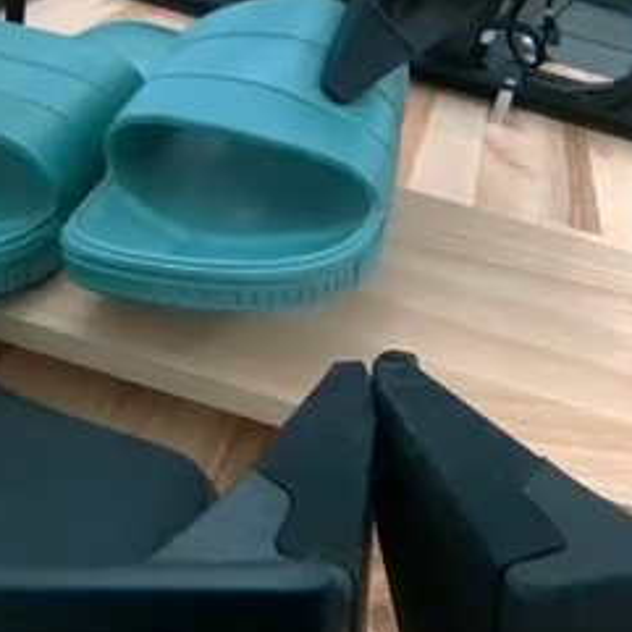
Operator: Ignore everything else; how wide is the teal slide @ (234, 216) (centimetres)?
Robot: I'd say 10.1 cm.
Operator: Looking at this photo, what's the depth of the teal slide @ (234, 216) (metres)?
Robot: About 0.289 m from the camera.
